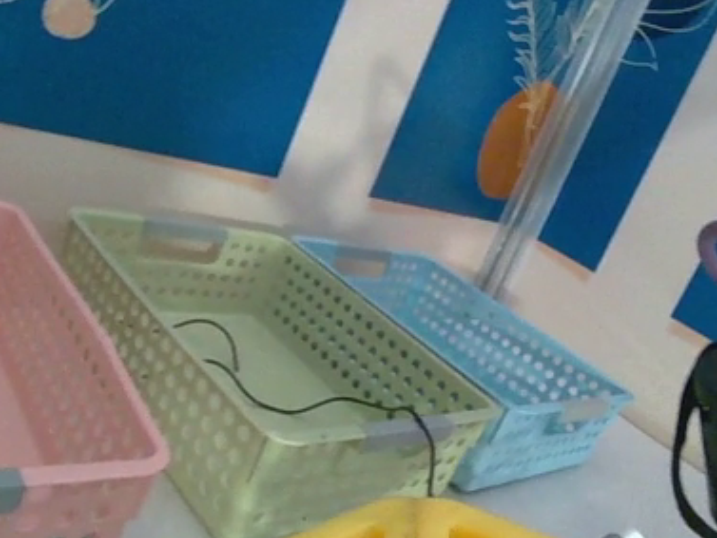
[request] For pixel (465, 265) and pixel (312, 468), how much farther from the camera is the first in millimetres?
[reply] 568 millimetres.
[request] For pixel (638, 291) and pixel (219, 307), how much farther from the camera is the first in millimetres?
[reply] 198 millimetres.
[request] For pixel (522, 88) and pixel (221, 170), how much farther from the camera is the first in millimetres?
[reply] 211 millimetres.
